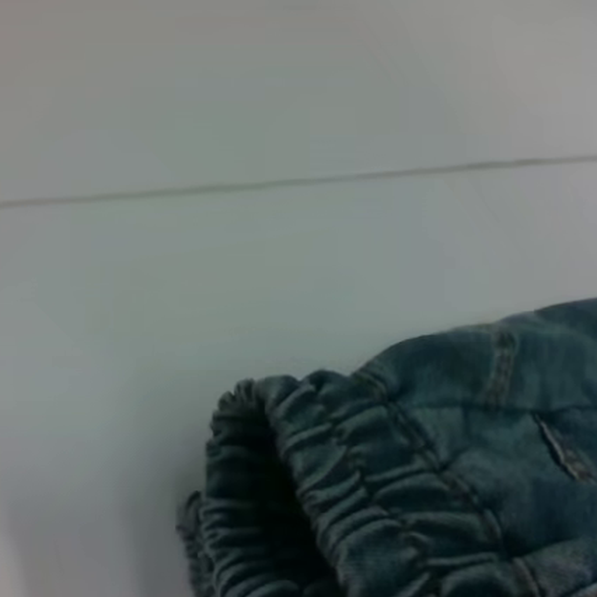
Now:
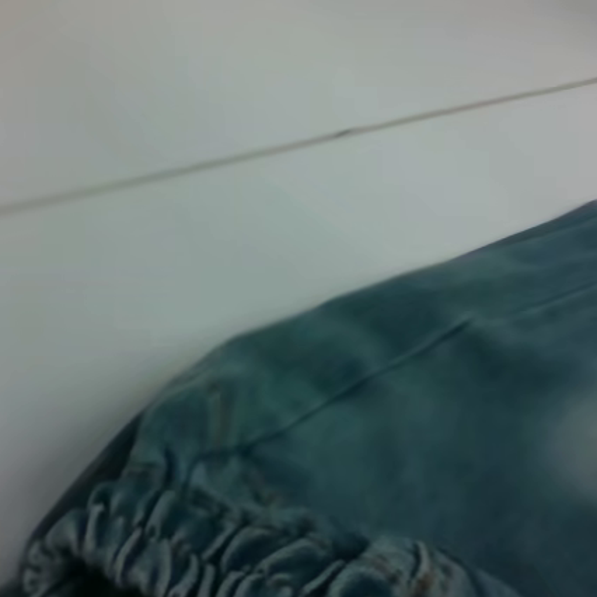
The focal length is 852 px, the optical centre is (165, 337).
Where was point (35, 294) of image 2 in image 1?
[353, 220]
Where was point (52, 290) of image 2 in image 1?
[371, 219]
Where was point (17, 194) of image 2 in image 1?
[338, 135]
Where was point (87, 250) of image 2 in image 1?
[407, 190]
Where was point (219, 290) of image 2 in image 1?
[551, 245]
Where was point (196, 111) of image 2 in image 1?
[524, 88]
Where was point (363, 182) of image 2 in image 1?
out of view
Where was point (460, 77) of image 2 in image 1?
out of view
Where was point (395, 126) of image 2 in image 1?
out of view
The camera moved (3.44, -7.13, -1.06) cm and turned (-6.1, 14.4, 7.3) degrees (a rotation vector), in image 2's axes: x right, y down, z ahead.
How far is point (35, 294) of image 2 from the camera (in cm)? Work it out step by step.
In image 1: (353, 220)
Lens distortion: small
With the camera's turn undone = (353, 220) rotated by (6.1, -14.4, -7.3) degrees = (116, 120)
Parallax in y = 120 - 294 = -174 px
Pixels from centre = 120 - 337 = -217 px
Depth = (focal length * move down - pixels from centre * move ahead) / parallax = (852 * (-7.13) - (-217) * (-1.06)) / (-174) = (-6074.76 - 230.02) / (-174) = -6304.78 / (-174) = 36.2 cm
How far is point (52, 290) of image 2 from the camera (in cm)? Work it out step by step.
In image 1: (371, 219)
Lens distortion: small
With the camera's turn undone = (371, 219) rotated by (6.1, -14.4, -7.3) degrees = (133, 117)
Parallax in y = 117 - 290 = -173 px
Pixels from centre = 117 - 337 = -220 px
Depth = (focal length * move down - pixels from centre * move ahead) / parallax = (852 * (-7.13) - (-220) * (-1.06)) / (-173) = (-6074.76 - 233.2) / (-173) = -6307.96 / (-173) = 36.5 cm
